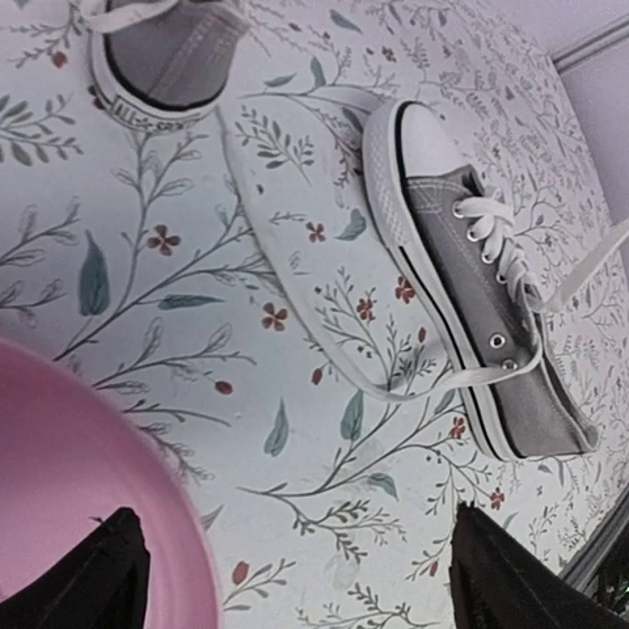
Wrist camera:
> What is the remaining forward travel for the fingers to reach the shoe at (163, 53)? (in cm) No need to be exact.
12 cm
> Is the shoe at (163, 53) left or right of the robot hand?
left
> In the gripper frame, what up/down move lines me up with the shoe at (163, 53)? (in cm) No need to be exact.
11 cm up
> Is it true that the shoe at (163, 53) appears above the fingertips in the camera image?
yes
